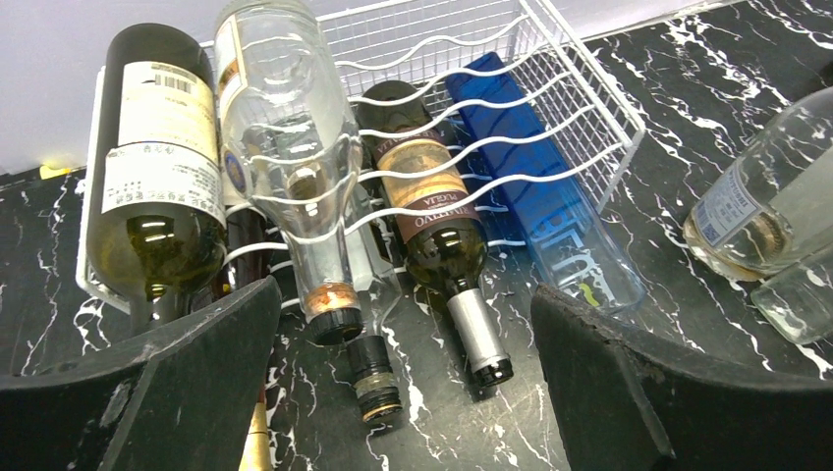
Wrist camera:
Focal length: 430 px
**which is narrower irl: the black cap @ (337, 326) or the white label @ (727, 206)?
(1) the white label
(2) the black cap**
(2)

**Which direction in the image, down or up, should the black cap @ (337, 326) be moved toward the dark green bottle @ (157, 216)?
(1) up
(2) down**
(1)

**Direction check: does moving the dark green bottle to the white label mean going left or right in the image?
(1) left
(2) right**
(2)

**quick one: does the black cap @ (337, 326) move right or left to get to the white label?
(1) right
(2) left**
(1)

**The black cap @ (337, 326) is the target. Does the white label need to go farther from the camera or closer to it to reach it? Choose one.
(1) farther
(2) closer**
(2)

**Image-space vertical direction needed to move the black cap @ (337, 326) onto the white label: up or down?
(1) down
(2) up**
(2)

